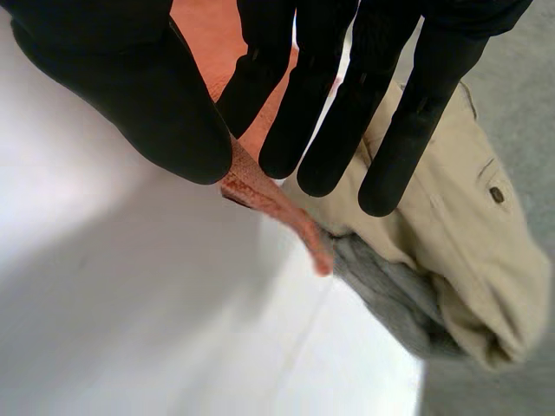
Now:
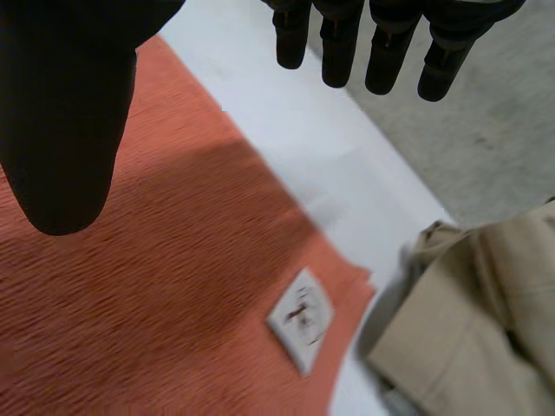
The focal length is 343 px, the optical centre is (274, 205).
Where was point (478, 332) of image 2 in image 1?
[351, 170]
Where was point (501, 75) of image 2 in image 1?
out of view
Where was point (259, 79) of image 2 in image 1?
out of view
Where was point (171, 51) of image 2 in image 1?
out of view
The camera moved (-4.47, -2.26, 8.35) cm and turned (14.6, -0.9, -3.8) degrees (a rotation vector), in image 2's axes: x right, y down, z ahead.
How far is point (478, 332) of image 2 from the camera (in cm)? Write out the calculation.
Match in image 1: (351, 170)
Lens distortion: small
Without the rotation = (351, 170) rotated by (-14.6, 0.9, 3.8) degrees = (357, 263)
Shift in x = 357 - 478 = -121 px
Pixels from centre = 357 - 274 = 83 px
Depth = (focal length * move right - pixels from centre * move ahead) / shift = (343 * (-4.47) - 83 * 8.35) / (-121) = (-1533.21 - 693.05) / (-121) = -2226.26 / (-121) = 18.4 cm
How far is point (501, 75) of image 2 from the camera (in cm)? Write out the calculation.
Match in image 1: out of view, so can't triangulate
Depth ≈ 49.2 cm
